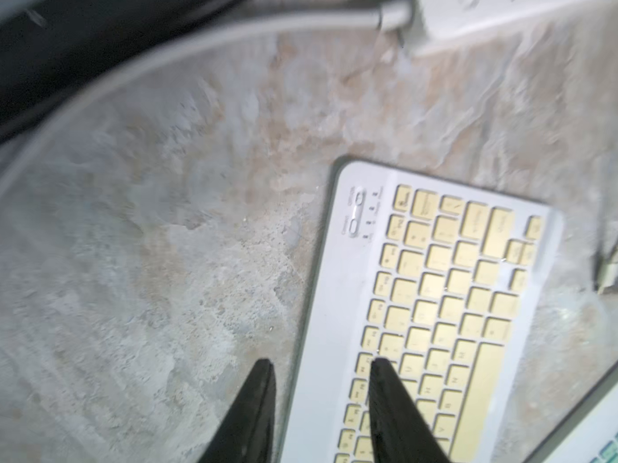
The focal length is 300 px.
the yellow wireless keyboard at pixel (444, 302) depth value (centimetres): 19.9
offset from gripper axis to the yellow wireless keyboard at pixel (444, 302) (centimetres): right by 8.2 / down by 5.6
